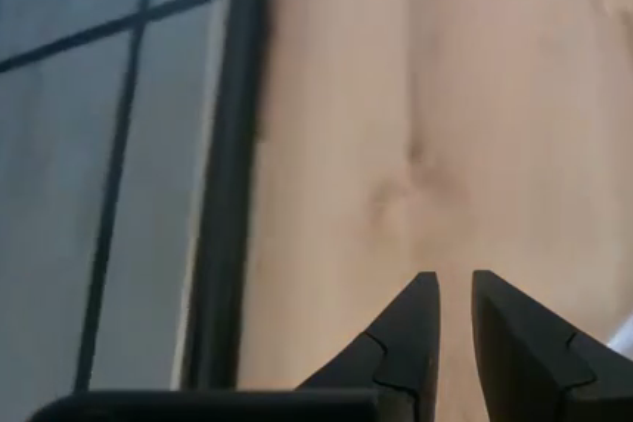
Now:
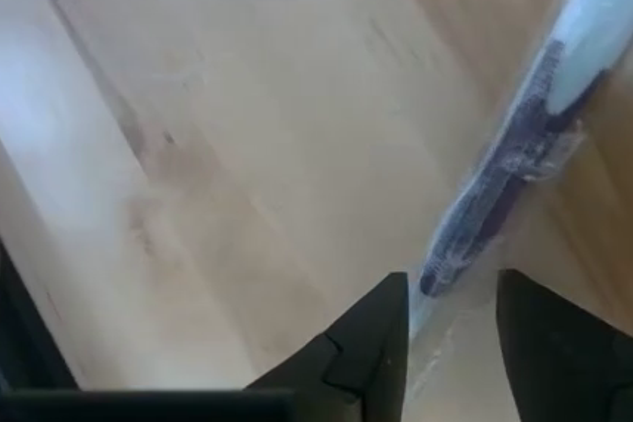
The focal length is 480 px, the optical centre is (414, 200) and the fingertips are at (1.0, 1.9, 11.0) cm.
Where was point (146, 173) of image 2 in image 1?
[411, 174]
